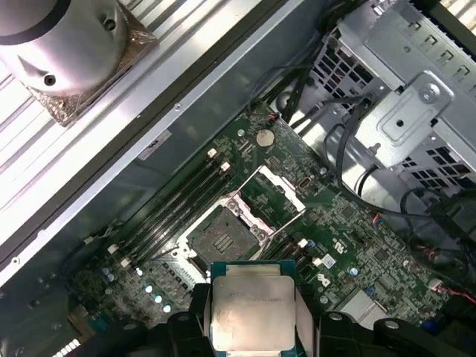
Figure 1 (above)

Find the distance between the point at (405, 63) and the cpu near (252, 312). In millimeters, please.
Straight line: 241 mm.

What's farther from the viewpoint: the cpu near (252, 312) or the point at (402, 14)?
The point at (402, 14), by depth.

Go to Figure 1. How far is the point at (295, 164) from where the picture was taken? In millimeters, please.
That's 330 mm.

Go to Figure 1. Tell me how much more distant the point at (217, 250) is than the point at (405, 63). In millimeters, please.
My estimate is 69 mm.

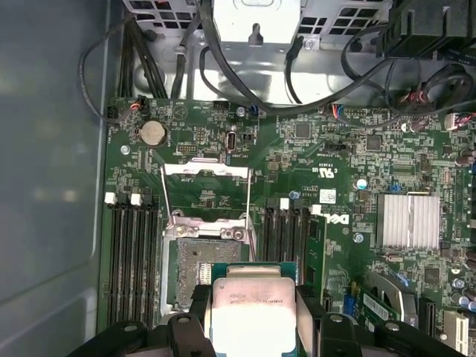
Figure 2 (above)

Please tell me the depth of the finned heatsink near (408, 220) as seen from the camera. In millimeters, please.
I'd estimate 227 mm.

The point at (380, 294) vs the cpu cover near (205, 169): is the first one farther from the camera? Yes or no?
no

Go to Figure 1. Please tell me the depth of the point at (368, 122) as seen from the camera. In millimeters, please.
It's 250 mm away.

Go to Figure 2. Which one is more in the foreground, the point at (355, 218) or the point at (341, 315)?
Should be the point at (341, 315).

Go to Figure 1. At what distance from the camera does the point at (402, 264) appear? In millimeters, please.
320 mm, roughly.

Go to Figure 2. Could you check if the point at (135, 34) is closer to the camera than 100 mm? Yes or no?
no

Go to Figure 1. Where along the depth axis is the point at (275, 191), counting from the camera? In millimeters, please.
It's roughly 328 mm from the lens.

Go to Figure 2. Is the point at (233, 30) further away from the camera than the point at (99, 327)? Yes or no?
no

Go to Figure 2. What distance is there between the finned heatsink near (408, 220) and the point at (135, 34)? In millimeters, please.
Approximately 270 mm.

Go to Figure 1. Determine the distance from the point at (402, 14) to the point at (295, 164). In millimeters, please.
About 168 mm.

